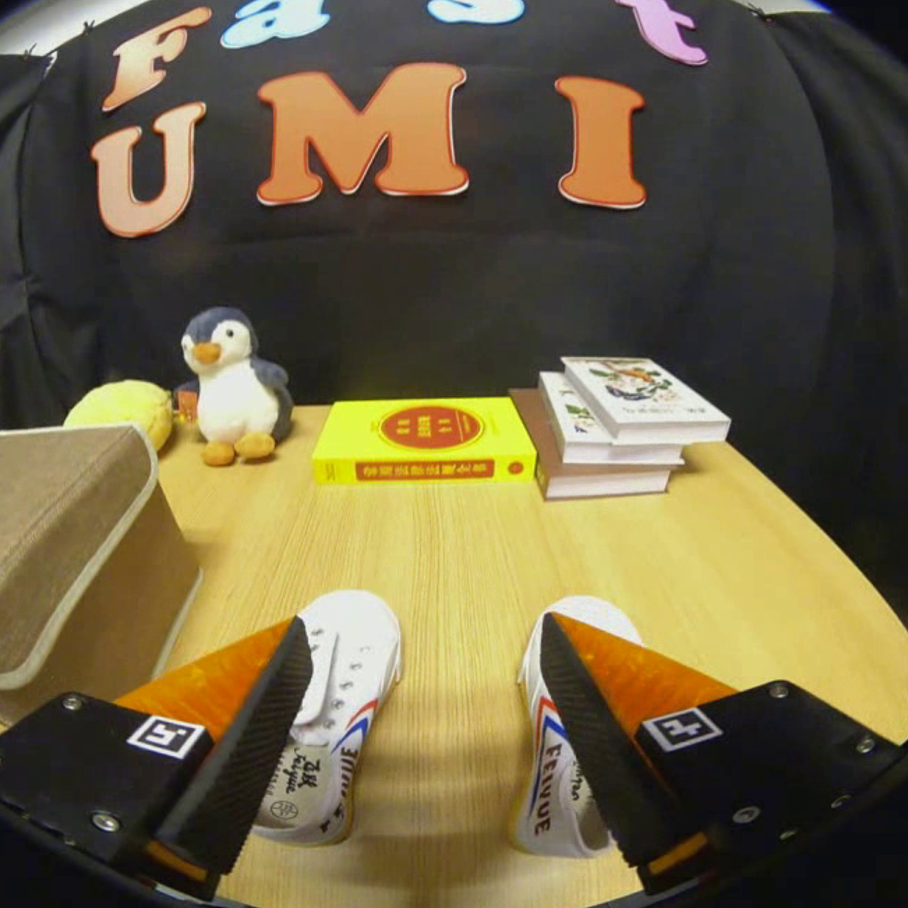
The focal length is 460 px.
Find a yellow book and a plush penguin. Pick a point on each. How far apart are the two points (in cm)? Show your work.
Yellow book: pixel (391, 438), depth ≈ 56.5 cm
Plush penguin: pixel (243, 403), depth ≈ 56.4 cm
Difference in the image plane ≈ 20.1 cm
Depth difference = 56.5 - 56.4 = 0.1 cm
Distance = sqrt(difference in the image plane^2 + depth difference^2) = sqrt(20.1^2 + 0.1^2) = 20.1 cm
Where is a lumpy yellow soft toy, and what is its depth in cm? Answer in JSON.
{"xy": [124, 400], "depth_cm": 54.3}
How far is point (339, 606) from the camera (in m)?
0.298
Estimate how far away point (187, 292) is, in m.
0.768
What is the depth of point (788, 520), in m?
0.411
